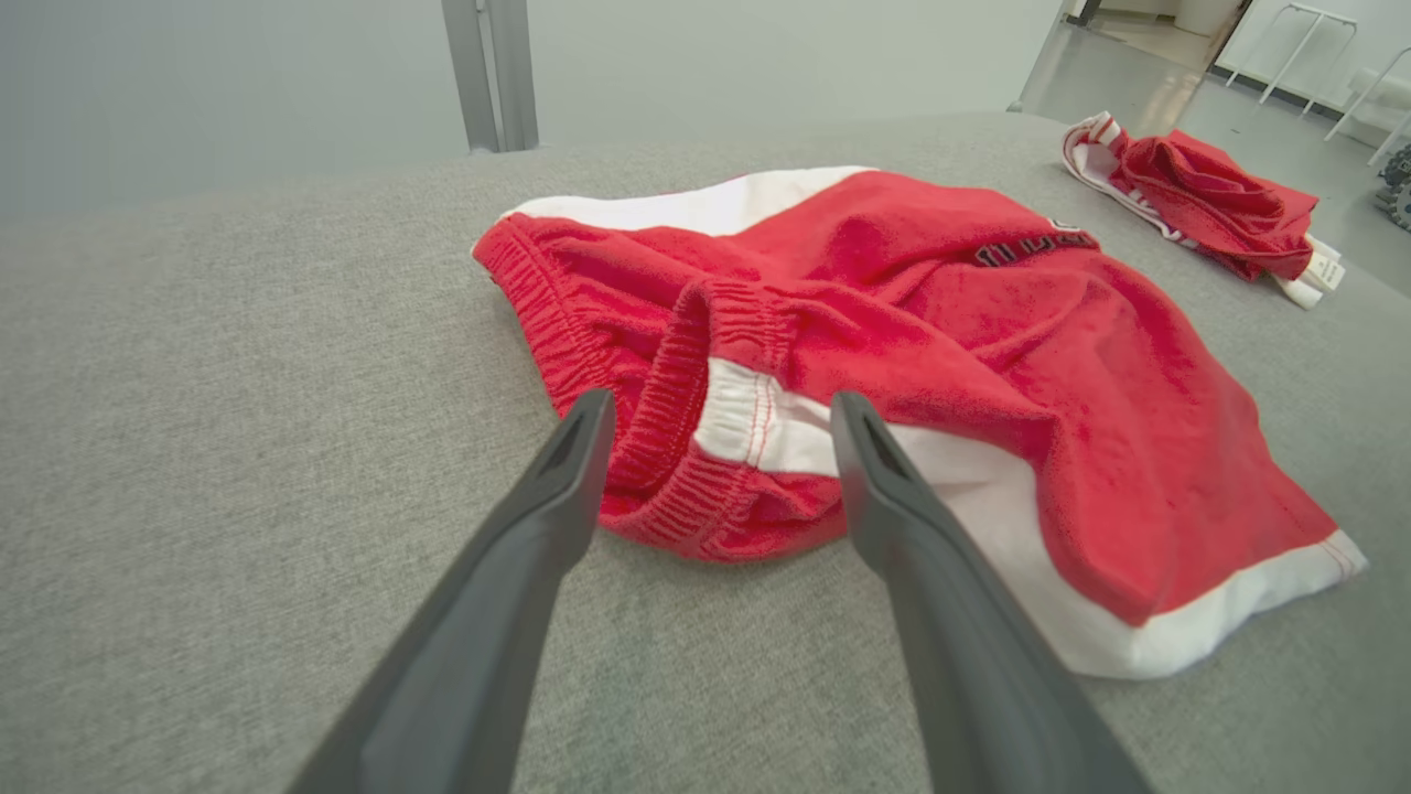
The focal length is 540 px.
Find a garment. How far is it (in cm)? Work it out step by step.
Location: (1221, 211)
Edges: (1184, 244), (1227, 157)
Size in the image = sqrt((1227 - 1184)^2 + (244 - 157)^2) = 97 px
Real size: about 6.2 cm
Distance from the camera = focal length * real size / size in the image = 540 * 6.2 / 97 = 34.5 cm
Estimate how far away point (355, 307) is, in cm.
20.5
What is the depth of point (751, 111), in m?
0.750
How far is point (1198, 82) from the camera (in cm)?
304.5
